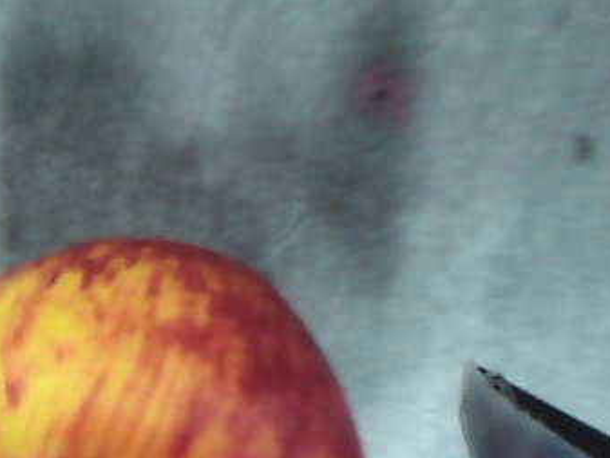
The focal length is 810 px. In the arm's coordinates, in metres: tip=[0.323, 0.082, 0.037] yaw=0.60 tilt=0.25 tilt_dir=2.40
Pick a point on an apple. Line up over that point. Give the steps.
Apple: pixel (122, 437)
Going straight down, the gripper lands at: (198, 383)
Gap right in the picture ~ -0.007 m
Gap up in the picture ~ 0.007 m (as if seen from straight overhead; perspective puts the point's pixel below the landing spot)
Picture right, in the arm's axes = (cos(yaw), sin(yaw)) = (cos(0.60), sin(0.60)) = (0.825, 0.565)
Picture up, in the arm's axes = (-sin(yaw), cos(yaw)) = (-0.565, 0.825)
Move = gap right * picture right + gap up * picture up = -0.007 * (0.825, 0.565) + 0.007 * (-0.565, 0.825) = (-0.010, 0.002) m
Goal = tip + move = (0.323, 0.082) + (-0.010, 0.002) = (0.313, 0.084) m
Distance to move = sqrt((-0.010)**2 + 0.002**2) = 0.010 m
Already lined up (within 0.02 m)? 0.010 < 0.02, so yes
